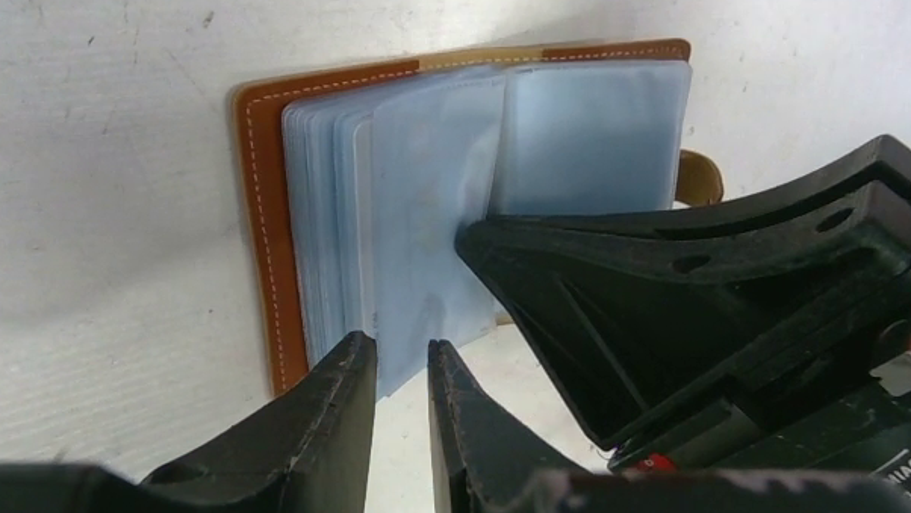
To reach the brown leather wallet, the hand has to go left.
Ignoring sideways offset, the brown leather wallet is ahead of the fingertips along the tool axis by 6.0 centimeters.
